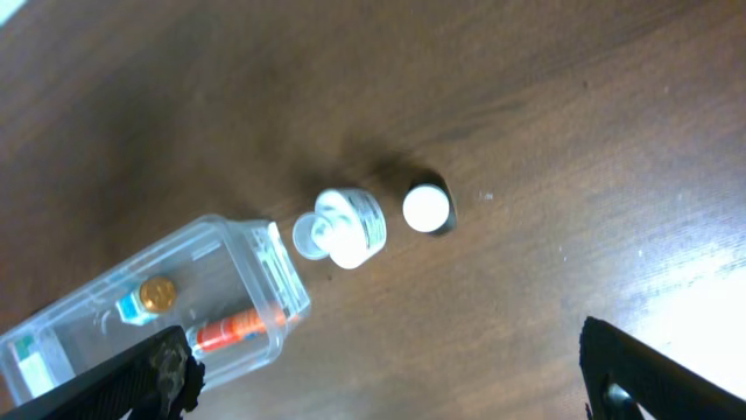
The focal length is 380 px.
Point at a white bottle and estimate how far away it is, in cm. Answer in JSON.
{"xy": [338, 232], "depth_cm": 27.1}
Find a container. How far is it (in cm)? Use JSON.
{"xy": [78, 333], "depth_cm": 49.2}
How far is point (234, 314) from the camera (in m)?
0.423
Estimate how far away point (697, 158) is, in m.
0.303
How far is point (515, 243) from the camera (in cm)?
34.4
